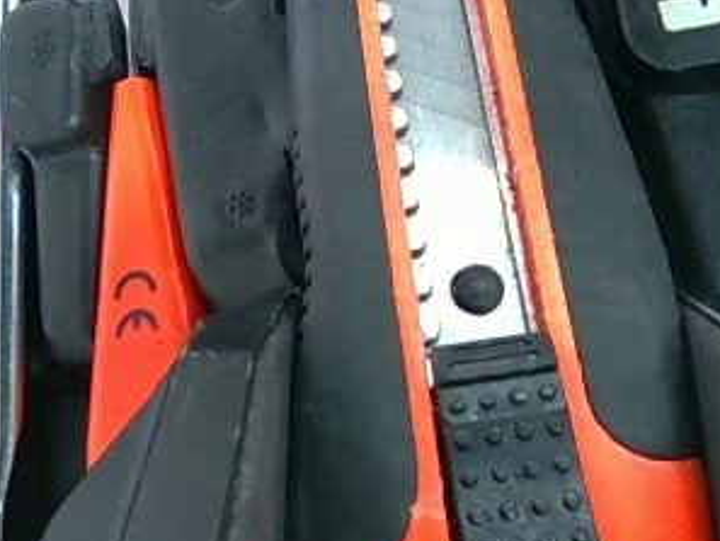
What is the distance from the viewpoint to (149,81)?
0.126m

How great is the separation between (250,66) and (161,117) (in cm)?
1.4

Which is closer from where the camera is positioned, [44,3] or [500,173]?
[500,173]

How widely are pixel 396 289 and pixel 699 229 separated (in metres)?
0.033

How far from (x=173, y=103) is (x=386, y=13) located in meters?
0.030

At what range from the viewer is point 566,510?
88mm

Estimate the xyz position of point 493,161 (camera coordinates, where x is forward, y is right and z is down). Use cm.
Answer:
(10.5, 1.5, -1.2)

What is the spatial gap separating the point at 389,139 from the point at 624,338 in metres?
0.033

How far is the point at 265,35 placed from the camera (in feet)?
0.392

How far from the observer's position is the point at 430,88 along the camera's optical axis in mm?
109

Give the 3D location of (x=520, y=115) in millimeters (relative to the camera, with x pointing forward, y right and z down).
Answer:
(105, 18, -17)

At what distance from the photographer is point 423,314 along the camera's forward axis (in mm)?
99

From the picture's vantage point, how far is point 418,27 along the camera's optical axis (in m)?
0.113

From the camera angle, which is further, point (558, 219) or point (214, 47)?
point (214, 47)

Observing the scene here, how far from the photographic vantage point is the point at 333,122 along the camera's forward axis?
0.353ft

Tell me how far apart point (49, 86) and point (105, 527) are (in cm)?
7.7

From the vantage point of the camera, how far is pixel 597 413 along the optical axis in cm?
9.2

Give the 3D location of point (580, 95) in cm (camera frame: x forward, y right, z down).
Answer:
(10.6, 2.5, -2.0)

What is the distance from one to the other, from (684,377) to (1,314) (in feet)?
0.279

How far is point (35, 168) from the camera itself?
0.420 feet

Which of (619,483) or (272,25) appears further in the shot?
(272,25)
